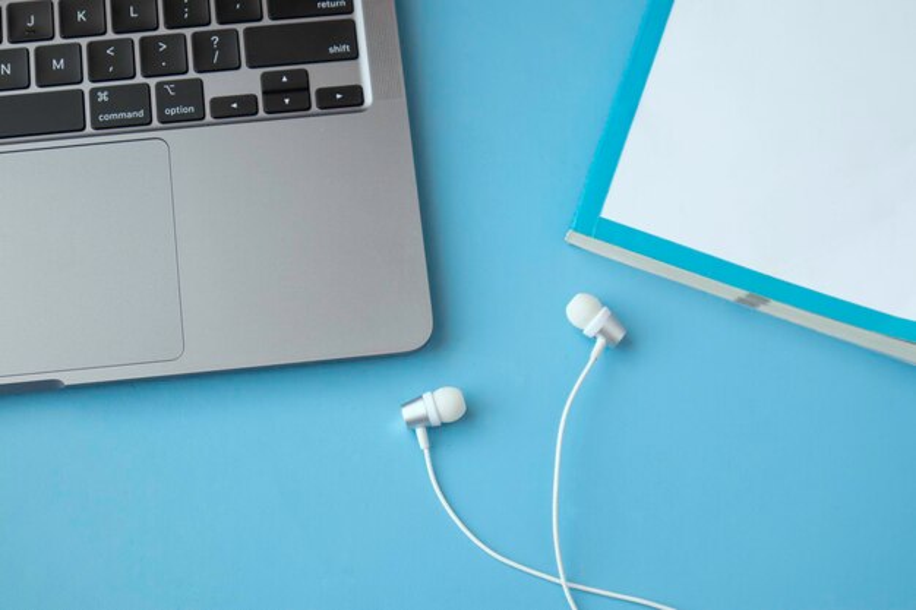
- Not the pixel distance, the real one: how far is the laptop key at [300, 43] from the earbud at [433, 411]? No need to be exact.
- 14 centimetres
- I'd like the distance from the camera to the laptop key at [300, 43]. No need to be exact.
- 53 centimetres
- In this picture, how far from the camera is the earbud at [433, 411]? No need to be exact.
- 52 centimetres
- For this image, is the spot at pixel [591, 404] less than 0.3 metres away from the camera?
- No
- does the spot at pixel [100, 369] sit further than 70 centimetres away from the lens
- No
